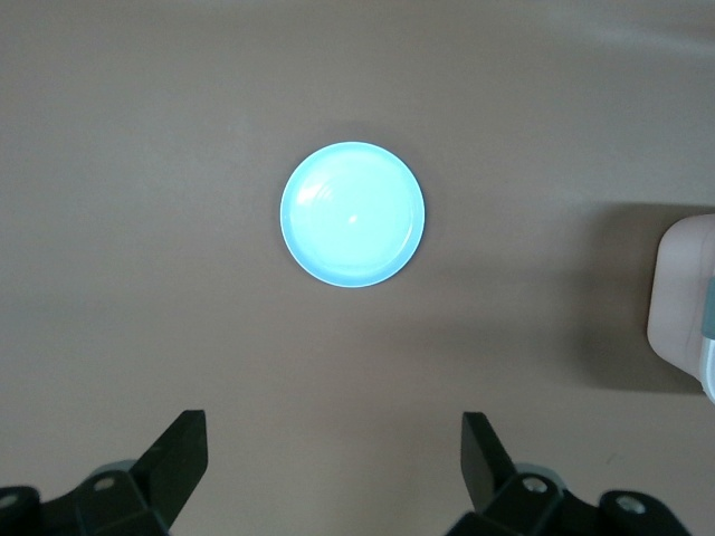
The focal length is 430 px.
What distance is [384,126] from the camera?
559 mm

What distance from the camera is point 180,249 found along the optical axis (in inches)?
22.88

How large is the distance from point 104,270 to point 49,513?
0.561 m

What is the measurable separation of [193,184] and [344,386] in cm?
34.0

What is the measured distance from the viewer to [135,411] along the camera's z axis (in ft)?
1.998

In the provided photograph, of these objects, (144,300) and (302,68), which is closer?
(302,68)

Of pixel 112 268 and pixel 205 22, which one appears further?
pixel 112 268

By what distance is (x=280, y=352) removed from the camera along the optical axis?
59.7 centimetres

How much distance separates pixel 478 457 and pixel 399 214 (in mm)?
456

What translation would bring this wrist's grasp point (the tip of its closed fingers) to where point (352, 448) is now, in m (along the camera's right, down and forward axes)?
(-0.002, 0.187, 0.449)

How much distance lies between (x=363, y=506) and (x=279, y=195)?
0.457 metres

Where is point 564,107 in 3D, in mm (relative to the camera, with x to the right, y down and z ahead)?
(262, -213, 554)

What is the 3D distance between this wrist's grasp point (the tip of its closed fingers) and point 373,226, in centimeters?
42.4

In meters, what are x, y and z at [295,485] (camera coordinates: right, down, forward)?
(-0.094, 0.306, 0.620)

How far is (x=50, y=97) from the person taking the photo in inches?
22.00

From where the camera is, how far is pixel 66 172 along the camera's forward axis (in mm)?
570

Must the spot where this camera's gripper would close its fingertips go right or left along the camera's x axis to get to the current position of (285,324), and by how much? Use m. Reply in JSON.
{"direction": "left", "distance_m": 0.093}

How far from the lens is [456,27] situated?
54.3cm

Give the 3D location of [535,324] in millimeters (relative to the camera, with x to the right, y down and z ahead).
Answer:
(238, 70, 588)

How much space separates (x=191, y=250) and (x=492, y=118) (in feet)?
1.417

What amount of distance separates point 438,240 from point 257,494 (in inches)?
17.52

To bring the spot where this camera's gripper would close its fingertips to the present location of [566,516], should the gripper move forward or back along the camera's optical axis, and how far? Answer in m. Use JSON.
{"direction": "back", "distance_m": 0.065}

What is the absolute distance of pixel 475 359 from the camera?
0.595 metres

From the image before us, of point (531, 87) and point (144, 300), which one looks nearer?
point (531, 87)

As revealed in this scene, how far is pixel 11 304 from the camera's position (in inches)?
23.33
